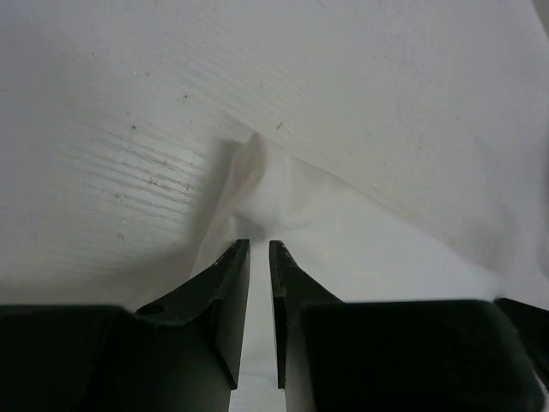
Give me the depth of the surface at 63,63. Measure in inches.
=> roughly 4.8 inches
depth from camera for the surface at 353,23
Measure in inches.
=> roughly 8.8 inches
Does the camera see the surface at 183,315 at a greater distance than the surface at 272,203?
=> no
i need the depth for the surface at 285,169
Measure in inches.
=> roughly 6.9 inches
